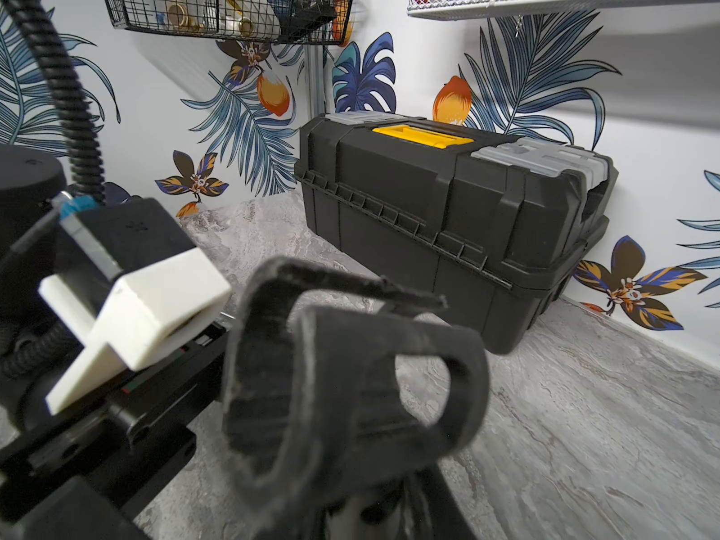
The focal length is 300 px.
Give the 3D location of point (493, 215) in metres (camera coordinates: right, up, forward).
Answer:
(0.125, 0.048, 0.277)

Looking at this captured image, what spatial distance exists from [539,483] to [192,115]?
2.498ft

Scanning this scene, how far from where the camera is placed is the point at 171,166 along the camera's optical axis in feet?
2.075

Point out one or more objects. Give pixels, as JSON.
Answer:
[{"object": "black U-shaped mic clip", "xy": [350, 373]}]

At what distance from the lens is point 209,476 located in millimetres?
237

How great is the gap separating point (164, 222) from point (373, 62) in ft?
2.030

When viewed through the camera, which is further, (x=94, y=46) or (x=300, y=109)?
(x=300, y=109)

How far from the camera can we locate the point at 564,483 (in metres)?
0.238

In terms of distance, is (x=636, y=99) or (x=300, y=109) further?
(x=300, y=109)

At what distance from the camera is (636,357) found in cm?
34.2

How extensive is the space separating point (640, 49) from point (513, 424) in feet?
1.273

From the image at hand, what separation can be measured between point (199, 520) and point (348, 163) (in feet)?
1.221

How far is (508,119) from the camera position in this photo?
0.438 meters

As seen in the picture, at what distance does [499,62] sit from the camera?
1.384ft

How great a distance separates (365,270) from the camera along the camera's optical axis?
468 mm

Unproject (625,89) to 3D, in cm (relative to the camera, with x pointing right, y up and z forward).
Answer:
(30.2, 19.1, 33.1)

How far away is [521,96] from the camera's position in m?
0.415

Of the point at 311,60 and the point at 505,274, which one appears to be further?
the point at 311,60
